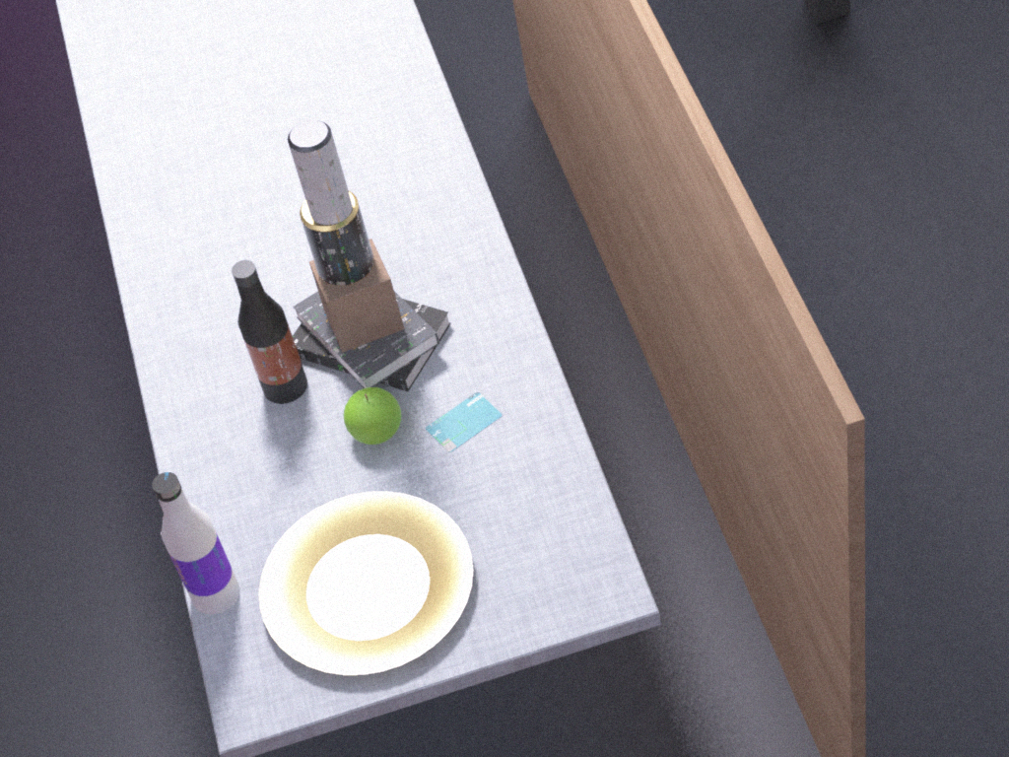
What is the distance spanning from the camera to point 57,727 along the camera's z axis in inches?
126.14

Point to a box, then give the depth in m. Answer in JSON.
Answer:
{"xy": [361, 307], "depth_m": 2.569}

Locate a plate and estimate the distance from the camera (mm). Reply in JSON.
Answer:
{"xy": [366, 583], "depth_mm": 2440}

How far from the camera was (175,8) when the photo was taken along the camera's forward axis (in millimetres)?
3174

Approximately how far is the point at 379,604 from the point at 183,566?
23.7 centimetres

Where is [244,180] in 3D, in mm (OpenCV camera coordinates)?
(-373, -284, 2910)

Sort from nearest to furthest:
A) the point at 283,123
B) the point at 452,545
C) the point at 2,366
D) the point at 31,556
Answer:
the point at 452,545 < the point at 283,123 < the point at 31,556 < the point at 2,366

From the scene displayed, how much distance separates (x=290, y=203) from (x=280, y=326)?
37.6 centimetres

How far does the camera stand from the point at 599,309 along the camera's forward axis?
3592 mm

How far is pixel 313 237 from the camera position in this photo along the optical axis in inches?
97.97

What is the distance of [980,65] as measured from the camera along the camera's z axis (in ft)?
12.595

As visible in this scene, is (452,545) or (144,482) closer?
(452,545)

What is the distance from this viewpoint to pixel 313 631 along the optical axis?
7.882 feet

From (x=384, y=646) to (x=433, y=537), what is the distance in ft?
0.514

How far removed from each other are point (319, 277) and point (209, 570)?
0.416 m

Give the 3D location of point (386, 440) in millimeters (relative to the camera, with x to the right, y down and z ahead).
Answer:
(-148, 78, 2555)

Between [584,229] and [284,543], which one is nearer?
[284,543]

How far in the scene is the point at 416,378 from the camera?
263.3cm

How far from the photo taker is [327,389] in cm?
264.3
